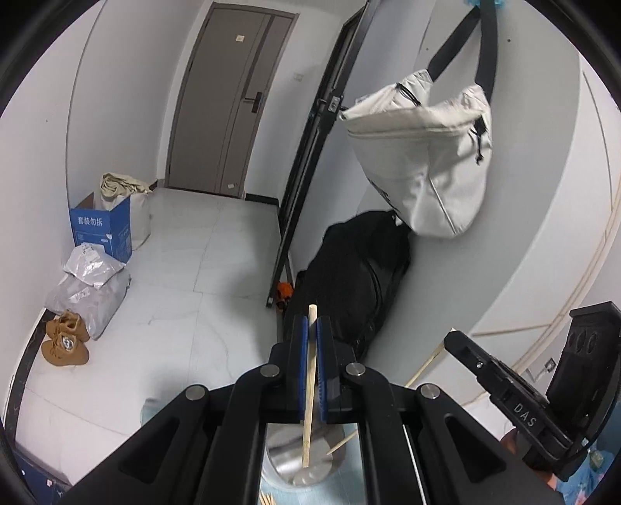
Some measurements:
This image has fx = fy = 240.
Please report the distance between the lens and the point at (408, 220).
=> Roughly 0.328 m from the viewpoint.
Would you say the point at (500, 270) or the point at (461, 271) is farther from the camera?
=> The point at (461, 271), by depth.
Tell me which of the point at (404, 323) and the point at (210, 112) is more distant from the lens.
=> I'd go with the point at (210, 112).
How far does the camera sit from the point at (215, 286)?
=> Around 1.196 m.
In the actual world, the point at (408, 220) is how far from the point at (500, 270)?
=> 0.163 m
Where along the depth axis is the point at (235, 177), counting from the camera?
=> The depth is 2.154 m.
